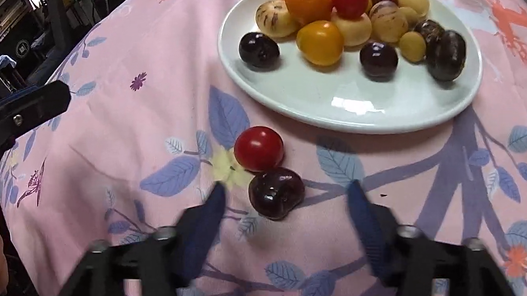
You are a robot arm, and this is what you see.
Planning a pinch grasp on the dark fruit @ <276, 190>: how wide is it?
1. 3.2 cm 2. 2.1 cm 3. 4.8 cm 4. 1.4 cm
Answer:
1
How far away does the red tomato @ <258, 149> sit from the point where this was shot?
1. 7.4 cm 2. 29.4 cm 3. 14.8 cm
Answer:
3
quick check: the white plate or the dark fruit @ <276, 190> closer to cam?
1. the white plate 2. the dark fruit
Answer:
2
